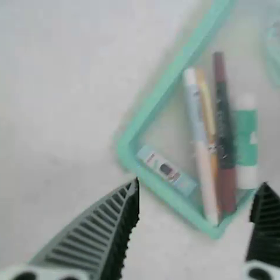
The estimated depth of the pens @ (211, 146) from the camera is 23 centimeters.
Between the spot at (46, 171) and the pouch @ (161, 87), the one lying at greater depth is the spot at (46, 171).
Relative to the camera, the stick @ (248, 140) sits at a depth of 22 centimeters.
The estimated depth of the spot at (14, 26) from the camera is 26 centimeters.
Depth comparison of the spot at (200, 45) and the spot at (53, 67): the farther is the spot at (53, 67).
The depth of the spot at (82, 175) is 27 centimeters.
